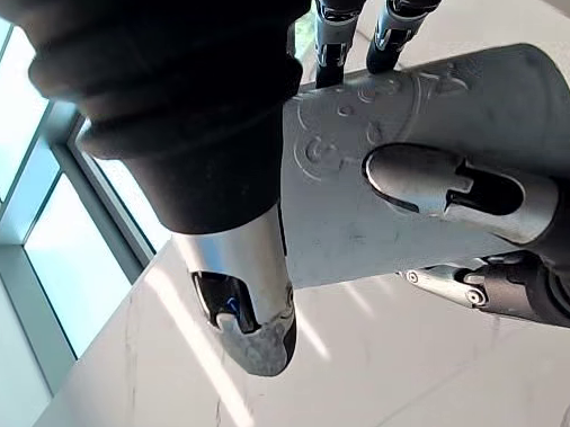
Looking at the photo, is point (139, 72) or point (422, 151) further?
point (422, 151)

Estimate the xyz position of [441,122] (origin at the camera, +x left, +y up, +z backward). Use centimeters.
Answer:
(-4.9, 2.9, -11.1)

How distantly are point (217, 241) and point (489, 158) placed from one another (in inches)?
3.67

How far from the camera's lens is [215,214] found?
0.196ft

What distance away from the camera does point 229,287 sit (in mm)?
71

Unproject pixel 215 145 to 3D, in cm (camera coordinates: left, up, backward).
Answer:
(1.0, 1.0, -5.0)

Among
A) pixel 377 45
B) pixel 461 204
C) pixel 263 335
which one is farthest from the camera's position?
pixel 377 45

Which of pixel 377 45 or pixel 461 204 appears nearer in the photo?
pixel 461 204

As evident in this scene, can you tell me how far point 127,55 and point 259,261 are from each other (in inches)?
1.83

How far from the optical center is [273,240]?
0.075 meters

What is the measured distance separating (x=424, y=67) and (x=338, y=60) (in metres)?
0.061

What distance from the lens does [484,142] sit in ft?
0.366

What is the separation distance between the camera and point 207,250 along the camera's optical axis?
0.064m

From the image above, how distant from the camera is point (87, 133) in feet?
0.162

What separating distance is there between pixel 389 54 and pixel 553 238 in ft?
0.350

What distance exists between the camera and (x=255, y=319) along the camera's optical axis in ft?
0.245

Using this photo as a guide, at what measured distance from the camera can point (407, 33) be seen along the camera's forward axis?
6.01 inches

